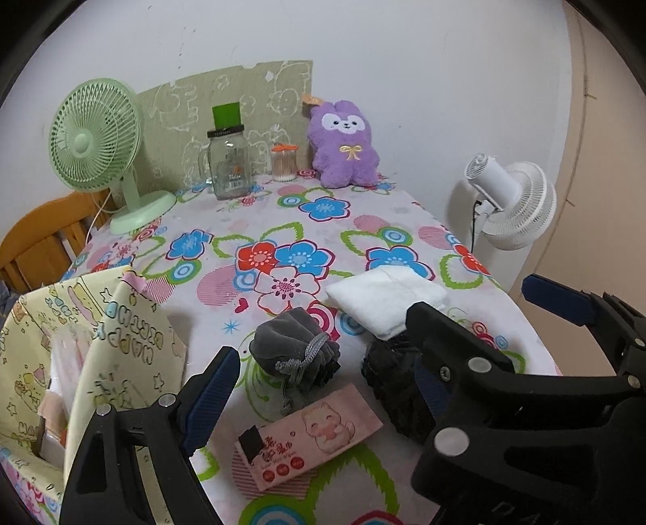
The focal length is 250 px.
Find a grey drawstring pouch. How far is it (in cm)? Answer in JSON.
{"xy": [296, 353], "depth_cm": 15.4}
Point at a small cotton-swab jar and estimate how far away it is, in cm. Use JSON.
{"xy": [284, 161], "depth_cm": 47.0}
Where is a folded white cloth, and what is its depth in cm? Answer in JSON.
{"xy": [386, 299], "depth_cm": 17.9}
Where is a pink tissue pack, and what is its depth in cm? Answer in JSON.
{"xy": [308, 437], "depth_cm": 13.6}
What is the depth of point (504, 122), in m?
0.53
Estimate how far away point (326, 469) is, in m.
0.13
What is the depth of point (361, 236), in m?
0.33
